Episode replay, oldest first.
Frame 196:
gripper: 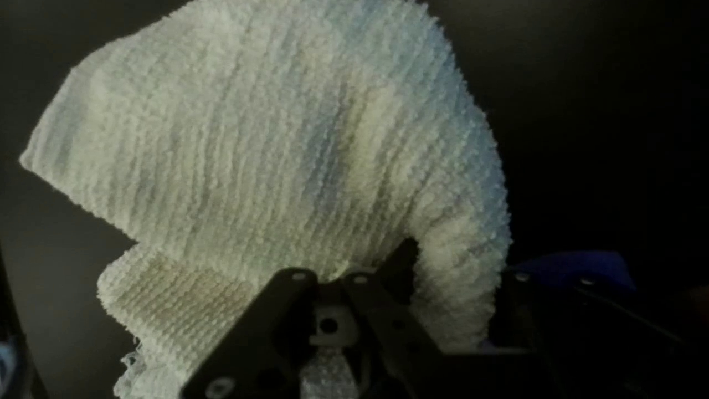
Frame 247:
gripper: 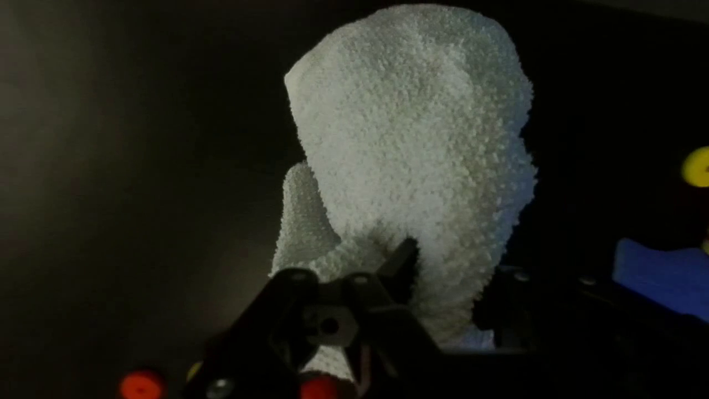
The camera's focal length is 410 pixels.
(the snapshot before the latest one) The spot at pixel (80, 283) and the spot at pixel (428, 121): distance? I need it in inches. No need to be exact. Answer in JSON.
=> {"estimate_in": 9}
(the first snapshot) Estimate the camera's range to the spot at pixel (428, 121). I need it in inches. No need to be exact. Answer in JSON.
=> {"estimate_in": 5}
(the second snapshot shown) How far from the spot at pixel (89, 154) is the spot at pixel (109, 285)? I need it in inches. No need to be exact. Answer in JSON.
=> {"estimate_in": 5}
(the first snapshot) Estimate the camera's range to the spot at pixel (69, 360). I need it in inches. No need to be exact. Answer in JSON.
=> {"estimate_in": 10}
